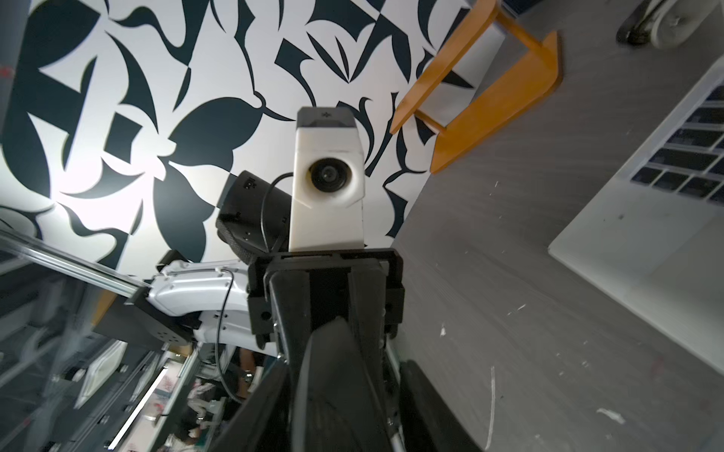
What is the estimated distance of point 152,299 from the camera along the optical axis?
0.37 m

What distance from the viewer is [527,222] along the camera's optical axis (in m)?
0.34

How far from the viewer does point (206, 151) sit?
624 mm

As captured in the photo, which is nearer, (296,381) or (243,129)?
(296,381)

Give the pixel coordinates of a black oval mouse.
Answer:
[336, 376]

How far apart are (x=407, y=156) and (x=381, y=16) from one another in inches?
12.29

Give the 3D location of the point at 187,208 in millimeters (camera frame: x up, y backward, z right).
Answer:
(47, -652, -415)

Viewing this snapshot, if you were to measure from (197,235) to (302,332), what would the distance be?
67.3 cm

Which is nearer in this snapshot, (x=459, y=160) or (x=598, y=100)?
(x=598, y=100)

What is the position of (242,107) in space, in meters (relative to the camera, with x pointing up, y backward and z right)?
(0.271, -0.612, -0.257)

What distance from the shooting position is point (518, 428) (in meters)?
0.25

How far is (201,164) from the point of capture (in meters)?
0.63

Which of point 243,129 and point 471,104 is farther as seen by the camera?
point 243,129

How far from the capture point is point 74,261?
2.101ft

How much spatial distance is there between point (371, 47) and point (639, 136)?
21.17 inches

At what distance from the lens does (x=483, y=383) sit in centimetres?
30.4

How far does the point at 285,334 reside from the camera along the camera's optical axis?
11.7 cm

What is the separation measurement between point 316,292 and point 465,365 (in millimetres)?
294
